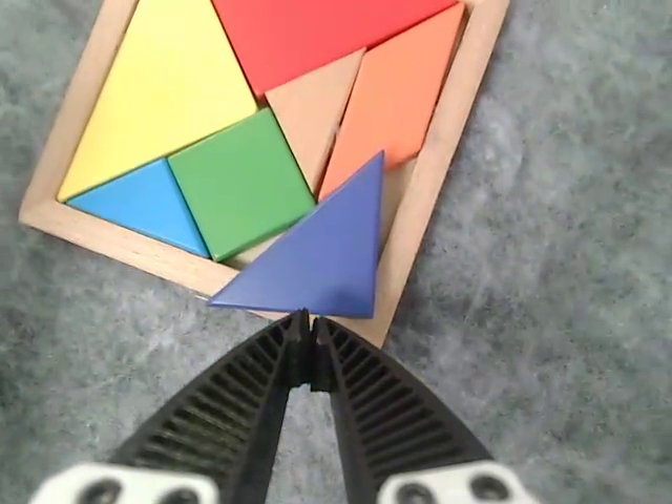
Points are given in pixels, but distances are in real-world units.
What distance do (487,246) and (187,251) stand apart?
9.4 centimetres

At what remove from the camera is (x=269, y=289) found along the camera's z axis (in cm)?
13.9

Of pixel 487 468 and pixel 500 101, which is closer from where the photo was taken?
pixel 487 468

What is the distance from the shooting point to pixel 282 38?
0.149 meters

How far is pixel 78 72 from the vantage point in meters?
0.155

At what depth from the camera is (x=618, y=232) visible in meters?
0.147

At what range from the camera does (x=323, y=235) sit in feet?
0.459

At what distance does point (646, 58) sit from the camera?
0.149 metres

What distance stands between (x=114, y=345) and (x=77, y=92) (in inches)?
3.27

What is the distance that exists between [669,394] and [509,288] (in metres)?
0.056

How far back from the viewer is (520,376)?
14.7 cm

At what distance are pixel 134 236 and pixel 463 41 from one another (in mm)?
118

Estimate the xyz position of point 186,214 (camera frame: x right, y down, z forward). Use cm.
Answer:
(-4.5, -1.0, 14.9)

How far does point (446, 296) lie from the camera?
15.0 cm

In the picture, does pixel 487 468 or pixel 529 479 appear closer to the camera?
pixel 487 468

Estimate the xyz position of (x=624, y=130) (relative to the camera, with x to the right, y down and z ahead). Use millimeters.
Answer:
(91, -36, 148)

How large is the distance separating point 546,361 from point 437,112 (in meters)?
0.083

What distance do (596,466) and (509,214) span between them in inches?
3.15

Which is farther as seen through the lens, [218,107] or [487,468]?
[218,107]

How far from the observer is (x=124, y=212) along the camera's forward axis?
15.1 centimetres

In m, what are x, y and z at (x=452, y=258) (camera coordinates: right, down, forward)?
(0.038, 0.004, 0.151)
